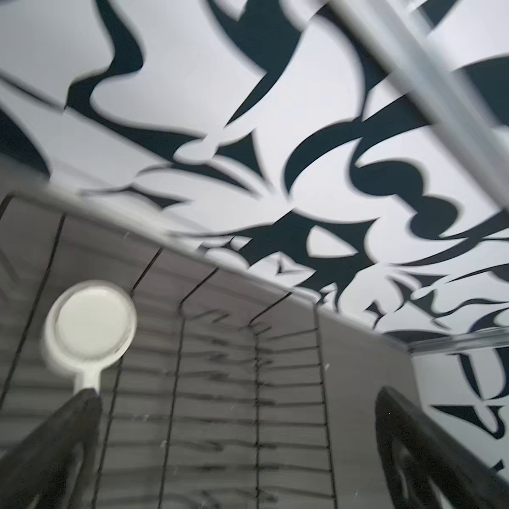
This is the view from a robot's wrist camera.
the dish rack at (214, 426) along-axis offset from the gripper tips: 198 millimetres
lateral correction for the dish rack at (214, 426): left
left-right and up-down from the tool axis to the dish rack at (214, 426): 26 millimetres to the left / 325 millimetres down
